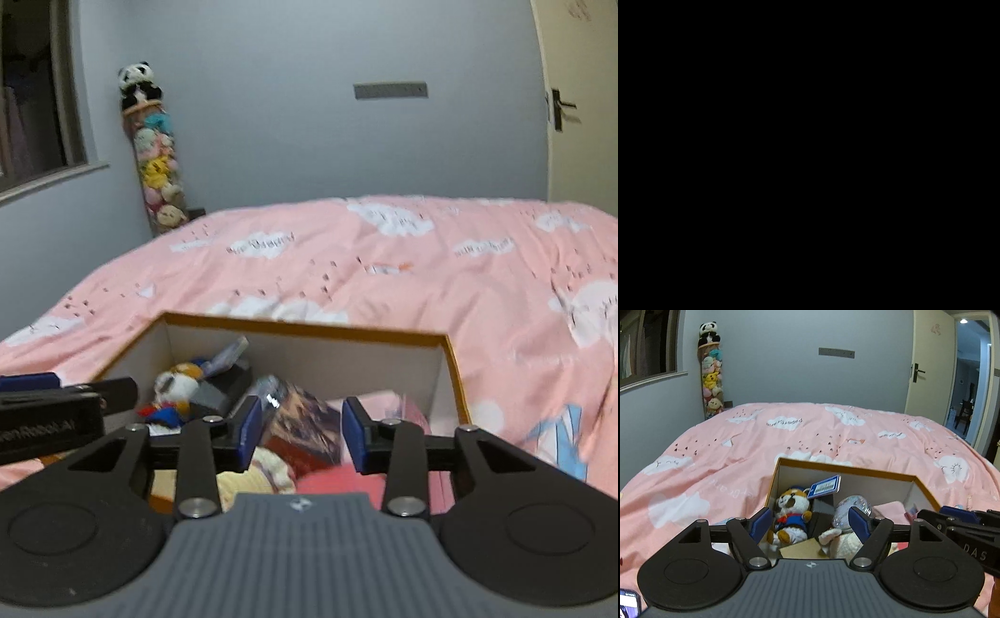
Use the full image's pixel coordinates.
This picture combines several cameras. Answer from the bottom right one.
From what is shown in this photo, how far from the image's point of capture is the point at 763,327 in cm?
151.4

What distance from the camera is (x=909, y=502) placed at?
0.348 meters

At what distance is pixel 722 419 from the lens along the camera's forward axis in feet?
2.901

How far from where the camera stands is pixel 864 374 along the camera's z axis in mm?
1835

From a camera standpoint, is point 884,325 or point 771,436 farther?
point 884,325

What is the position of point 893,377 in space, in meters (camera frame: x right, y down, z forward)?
(1.027, -1.122, 1.805)

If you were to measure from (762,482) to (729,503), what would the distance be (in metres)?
0.097

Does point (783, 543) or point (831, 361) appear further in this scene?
point (831, 361)

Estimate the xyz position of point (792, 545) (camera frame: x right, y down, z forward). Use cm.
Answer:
(-2.6, 10.9, 23.4)

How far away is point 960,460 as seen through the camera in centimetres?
49.6

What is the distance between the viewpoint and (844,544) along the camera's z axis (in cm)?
19.3

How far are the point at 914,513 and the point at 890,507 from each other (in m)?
0.053

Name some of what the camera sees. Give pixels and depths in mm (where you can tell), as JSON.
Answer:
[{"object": "pink cloud-print duvet", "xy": [786, 442]}, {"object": "door", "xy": [929, 365], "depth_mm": 1589}, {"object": "white plush", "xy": [845, 543], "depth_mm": 193}, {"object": "phone", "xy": [629, 604]}, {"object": "open cardboard box", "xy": [848, 469], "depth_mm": 325}, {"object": "brown-and-white plush dog", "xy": [791, 509], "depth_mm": 280}]

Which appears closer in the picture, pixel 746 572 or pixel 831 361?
pixel 746 572

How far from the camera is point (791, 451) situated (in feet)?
1.697

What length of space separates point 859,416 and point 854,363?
1.202 meters

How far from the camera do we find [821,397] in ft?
6.521

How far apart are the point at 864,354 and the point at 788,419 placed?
161.5 centimetres
